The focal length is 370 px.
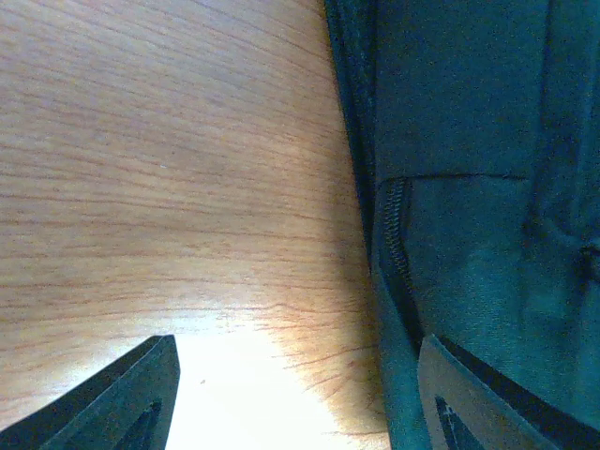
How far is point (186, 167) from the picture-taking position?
0.437ft

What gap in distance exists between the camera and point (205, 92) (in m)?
0.137

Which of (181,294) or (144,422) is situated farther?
(181,294)

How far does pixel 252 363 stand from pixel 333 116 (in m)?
0.114

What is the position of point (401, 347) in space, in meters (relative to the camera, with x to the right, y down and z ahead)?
(0.039, 0.045, 0.136)

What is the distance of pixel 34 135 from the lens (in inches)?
4.26

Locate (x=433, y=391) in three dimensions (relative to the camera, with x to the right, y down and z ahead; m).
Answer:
(0.031, 0.037, 0.083)

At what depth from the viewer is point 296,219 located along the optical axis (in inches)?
6.27

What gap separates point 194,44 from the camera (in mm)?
135

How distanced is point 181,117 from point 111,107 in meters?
0.023

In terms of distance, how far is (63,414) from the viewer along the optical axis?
5.8cm

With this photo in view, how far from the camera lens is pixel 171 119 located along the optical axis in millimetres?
130

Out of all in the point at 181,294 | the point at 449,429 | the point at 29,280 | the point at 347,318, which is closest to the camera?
the point at 449,429

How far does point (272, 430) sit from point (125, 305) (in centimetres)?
8.1

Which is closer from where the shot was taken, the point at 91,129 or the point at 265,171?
the point at 91,129

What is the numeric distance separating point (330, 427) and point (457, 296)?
94mm

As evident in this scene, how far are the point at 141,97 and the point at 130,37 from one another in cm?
2.0

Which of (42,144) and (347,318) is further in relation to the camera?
(347,318)

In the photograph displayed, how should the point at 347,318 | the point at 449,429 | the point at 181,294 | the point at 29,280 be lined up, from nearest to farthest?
the point at 449,429
the point at 29,280
the point at 181,294
the point at 347,318

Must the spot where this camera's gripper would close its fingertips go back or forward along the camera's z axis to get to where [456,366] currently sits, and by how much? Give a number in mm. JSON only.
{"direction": "back", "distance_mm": 21}

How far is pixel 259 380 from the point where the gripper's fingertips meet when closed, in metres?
0.062

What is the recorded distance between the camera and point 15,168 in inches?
4.17

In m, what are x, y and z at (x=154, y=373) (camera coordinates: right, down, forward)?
(-0.031, 0.032, 0.079)

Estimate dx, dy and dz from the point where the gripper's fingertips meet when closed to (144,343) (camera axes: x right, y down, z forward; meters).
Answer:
(-0.036, -0.007, -0.009)

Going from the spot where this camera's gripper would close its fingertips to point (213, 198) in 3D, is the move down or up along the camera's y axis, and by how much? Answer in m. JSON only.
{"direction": "up", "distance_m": 0.045}

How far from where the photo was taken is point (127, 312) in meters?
0.122
